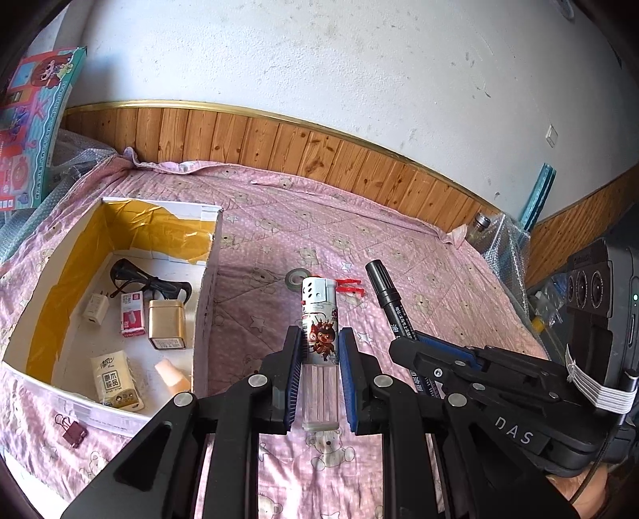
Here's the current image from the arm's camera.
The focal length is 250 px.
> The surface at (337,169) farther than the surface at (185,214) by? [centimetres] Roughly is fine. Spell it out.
thirty-eight centimetres
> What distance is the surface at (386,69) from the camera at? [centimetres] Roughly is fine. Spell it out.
fifty-one centimetres
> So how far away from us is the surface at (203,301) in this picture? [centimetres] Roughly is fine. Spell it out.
twenty-three centimetres
